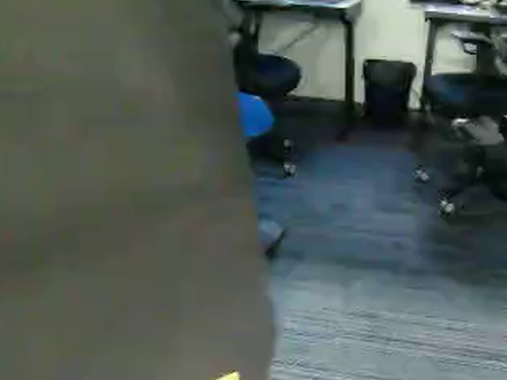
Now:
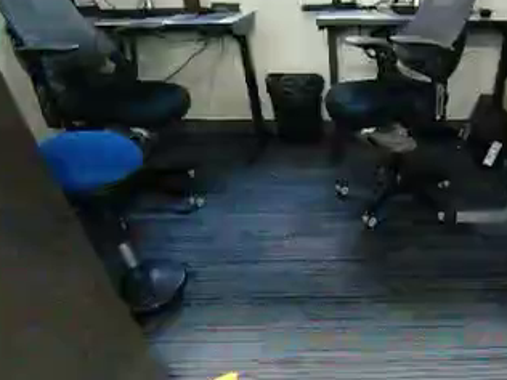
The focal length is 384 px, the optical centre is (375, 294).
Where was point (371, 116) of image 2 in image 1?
[467, 107]
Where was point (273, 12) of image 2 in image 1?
[379, 1]
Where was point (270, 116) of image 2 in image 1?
[361, 99]
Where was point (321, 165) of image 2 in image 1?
[403, 151]
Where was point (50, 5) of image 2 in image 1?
out of view
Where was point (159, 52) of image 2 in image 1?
[272, 28]
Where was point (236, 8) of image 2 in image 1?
out of view
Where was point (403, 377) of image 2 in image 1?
[469, 346]
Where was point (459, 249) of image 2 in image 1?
out of view
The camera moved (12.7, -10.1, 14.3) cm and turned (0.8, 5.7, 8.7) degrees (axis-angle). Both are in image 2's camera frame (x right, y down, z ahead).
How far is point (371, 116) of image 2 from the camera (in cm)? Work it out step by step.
Match in image 1: (467, 107)
Lens distortion: small
Corrected for the turn = (467, 107) rotated by (-0.8, -5.7, -8.7) degrees = (399, 108)
Shift in x = 399 - 371 = 28 px
Pixels from centre = 399 - 375 = 24 px
Depth = (focal length · move right - pixels from centre · move ahead) / shift = (384 · 12.7 - 24 · 14.3) / 28 = (4876.8 - 343.2) / 28 = 4533.6 / 28 = 161.9 cm
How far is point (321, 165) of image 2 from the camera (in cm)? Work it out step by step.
Match in image 1: (403, 151)
Lens distortion: small
Corrected for the turn = (403, 151) rotated by (-0.8, -5.7, -8.7) degrees = (343, 157)
Shift in x = 343 - 321 = 22 px
Pixels from centre = 343 - 375 = -32 px
Depth = (focal length · move right - pixels from centre · move ahead) / shift = (384 · 12.7 - (-32) · 14.3) / 22 = (4876.8 - (-457.6)) / 22 = 5334.4 / 22 = 242.5 cm
